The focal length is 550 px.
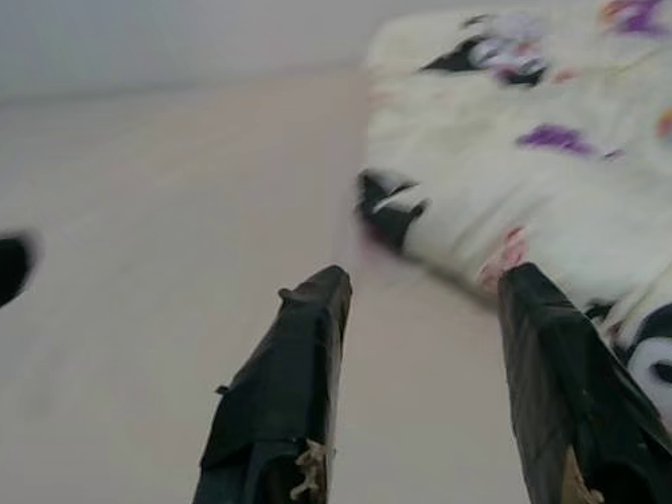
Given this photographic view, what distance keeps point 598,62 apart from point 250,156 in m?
0.548

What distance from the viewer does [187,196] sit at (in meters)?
0.815

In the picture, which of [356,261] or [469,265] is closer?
[469,265]

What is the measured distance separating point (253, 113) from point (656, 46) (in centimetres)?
65.7

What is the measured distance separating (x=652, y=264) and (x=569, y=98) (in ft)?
1.329

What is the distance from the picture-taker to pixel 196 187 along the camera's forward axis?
32.50 inches

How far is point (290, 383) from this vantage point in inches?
2.72

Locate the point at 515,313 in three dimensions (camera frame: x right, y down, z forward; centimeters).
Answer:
(3.0, 1.0, 9.2)

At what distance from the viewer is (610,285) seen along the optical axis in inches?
15.57

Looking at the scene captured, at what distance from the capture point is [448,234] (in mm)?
523

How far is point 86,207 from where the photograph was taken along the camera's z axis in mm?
845

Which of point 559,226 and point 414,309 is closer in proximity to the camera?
point 559,226

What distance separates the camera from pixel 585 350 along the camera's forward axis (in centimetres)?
7.2

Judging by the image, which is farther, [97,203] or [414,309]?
[97,203]

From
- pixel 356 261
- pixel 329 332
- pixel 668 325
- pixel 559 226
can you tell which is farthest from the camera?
pixel 356 261

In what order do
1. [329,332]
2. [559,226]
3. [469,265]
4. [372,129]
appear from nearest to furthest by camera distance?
[329,332] < [559,226] < [469,265] < [372,129]

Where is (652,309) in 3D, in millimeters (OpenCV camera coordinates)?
(223, 41, 374)

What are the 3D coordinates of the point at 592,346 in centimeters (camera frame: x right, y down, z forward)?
(3.5, 1.3, 7.2)

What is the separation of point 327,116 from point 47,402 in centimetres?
56.7

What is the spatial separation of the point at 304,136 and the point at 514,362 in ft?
2.633

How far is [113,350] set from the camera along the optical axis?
608mm

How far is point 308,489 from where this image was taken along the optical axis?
0.208ft

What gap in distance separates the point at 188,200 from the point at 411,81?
0.380 m
